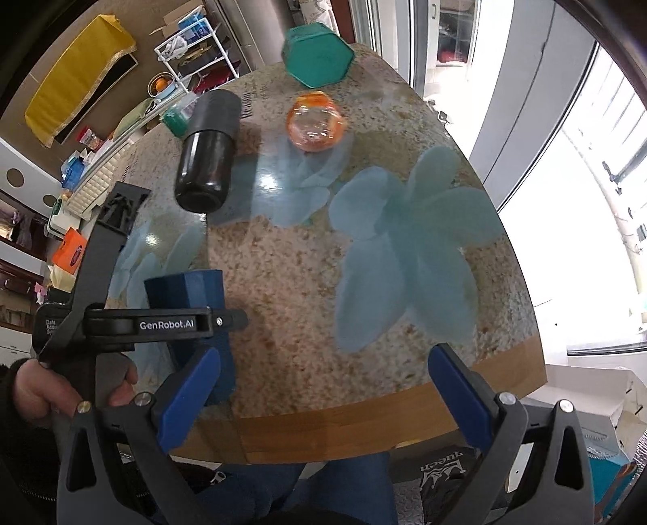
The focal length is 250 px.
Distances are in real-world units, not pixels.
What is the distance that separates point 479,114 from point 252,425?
1.769 meters

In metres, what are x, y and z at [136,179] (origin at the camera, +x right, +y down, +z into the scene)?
(-0.371, -0.188, 0.357)

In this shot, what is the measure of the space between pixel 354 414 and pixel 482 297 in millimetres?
160

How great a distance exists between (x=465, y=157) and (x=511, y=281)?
154 millimetres

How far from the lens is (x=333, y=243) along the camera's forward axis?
24.1 centimetres

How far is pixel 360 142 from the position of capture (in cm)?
26.8

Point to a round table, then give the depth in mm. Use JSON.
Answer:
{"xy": [291, 275], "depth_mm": 241}

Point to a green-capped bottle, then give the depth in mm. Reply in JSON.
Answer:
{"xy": [176, 117], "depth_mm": 305}

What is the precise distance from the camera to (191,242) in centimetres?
27.8

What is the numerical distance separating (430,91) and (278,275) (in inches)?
63.80

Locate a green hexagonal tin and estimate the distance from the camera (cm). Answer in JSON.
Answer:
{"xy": [318, 61], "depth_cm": 26.6}

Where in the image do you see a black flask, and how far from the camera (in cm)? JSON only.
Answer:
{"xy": [208, 152], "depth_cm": 23.4}

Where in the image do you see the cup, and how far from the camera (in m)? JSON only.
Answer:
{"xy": [191, 290], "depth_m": 0.186}

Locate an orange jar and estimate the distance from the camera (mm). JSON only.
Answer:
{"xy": [316, 121], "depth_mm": 230}

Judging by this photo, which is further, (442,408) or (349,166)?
(349,166)

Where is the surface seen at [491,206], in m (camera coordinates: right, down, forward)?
(0.181, -0.075, 0.219)

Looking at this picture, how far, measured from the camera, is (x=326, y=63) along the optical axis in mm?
272

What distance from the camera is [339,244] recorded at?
23.9cm

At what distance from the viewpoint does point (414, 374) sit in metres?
0.196

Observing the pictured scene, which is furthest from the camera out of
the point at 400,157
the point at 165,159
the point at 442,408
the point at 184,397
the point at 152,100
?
the point at 152,100

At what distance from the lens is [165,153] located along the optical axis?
35.4 cm

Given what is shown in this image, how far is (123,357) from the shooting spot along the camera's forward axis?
137 mm

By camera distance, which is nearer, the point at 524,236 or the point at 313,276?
the point at 313,276
